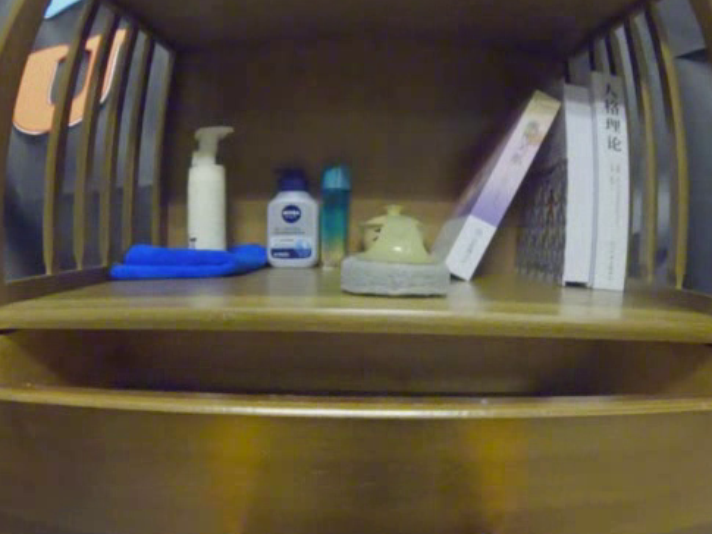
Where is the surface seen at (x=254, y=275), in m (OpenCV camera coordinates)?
(-0.102, 0.007, 0.473)

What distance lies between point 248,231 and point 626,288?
0.451m

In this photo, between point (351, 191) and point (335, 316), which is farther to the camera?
point (351, 191)

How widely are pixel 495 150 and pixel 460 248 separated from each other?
5.65 inches

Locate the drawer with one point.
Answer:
[364,474]

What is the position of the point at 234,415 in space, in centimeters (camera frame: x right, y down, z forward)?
(-3.3, 4.5, 11.8)

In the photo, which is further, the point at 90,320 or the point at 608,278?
the point at 608,278

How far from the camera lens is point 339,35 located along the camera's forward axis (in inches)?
22.34

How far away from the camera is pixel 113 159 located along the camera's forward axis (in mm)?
451

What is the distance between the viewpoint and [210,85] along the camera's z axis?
58.6cm

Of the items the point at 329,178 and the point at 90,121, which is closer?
the point at 90,121

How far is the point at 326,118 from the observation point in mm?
589

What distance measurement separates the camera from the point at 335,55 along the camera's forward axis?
1.906ft

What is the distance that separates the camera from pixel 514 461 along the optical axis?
118 mm

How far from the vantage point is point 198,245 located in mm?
519

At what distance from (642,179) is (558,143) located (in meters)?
0.095

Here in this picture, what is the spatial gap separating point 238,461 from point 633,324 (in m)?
0.239

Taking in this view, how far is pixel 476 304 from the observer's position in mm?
284
